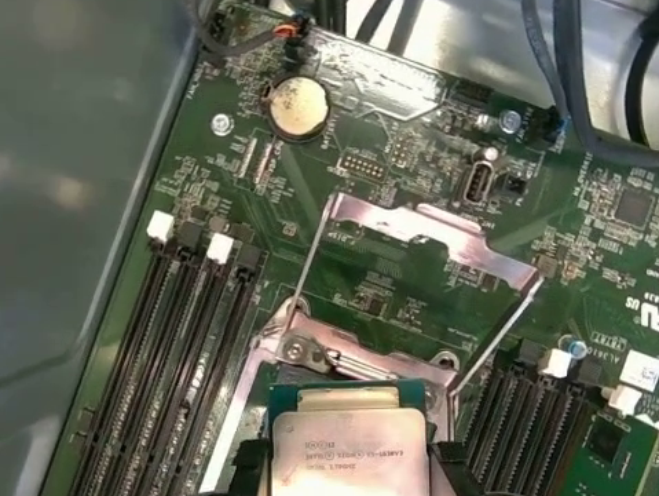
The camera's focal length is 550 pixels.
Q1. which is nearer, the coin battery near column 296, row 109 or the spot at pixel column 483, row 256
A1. the spot at pixel column 483, row 256

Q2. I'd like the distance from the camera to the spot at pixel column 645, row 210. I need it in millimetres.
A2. 195 millimetres

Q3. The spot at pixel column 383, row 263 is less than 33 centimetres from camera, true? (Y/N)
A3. Y

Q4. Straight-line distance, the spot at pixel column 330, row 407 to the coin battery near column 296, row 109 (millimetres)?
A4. 99 millimetres

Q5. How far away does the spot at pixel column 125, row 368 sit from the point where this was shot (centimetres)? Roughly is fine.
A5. 19 centimetres

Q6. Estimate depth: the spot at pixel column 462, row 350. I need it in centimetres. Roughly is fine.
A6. 19 centimetres

